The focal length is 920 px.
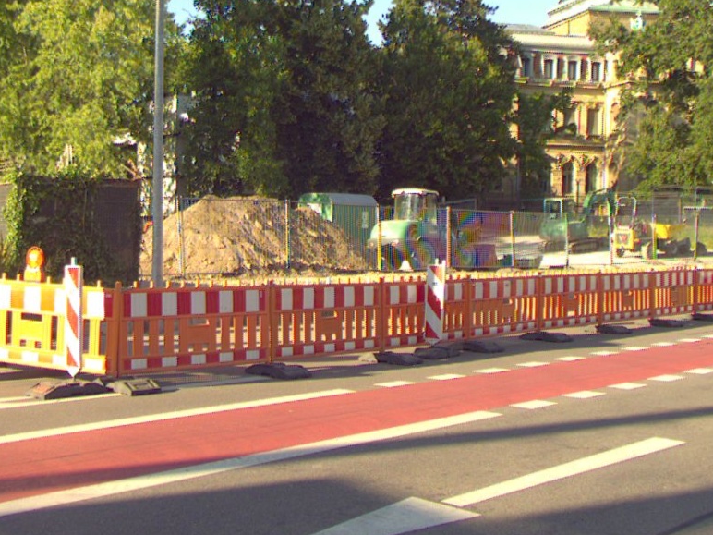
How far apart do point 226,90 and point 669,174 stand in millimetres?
50288

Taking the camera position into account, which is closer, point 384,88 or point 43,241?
point 43,241

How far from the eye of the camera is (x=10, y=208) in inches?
576

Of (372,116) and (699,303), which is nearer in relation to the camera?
(699,303)

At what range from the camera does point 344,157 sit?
5198cm

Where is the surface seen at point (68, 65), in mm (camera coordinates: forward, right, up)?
(37115, -12122, 8221)

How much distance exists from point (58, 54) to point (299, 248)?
15692mm

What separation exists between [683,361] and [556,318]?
3.94 metres

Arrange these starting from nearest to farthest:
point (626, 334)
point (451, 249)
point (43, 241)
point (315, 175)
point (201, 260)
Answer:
point (43, 241) < point (626, 334) < point (201, 260) < point (451, 249) < point (315, 175)

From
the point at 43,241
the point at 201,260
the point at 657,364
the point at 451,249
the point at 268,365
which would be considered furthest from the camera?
the point at 451,249

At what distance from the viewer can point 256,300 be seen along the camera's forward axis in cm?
1102

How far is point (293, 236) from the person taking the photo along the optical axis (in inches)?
1017

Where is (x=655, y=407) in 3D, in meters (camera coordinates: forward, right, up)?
(9.11, 2.69, -1.24)

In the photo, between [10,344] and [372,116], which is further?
[372,116]

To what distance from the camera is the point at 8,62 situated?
39677 millimetres

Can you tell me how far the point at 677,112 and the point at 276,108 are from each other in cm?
4086

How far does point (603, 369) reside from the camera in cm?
1184

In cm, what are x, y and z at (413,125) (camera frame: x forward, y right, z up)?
(5318, 303, 780)

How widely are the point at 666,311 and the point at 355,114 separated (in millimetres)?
32305

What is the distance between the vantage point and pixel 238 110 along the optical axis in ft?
152

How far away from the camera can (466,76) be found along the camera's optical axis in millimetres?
52553

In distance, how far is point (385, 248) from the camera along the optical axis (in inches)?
1209

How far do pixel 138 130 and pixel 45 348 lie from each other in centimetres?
5329
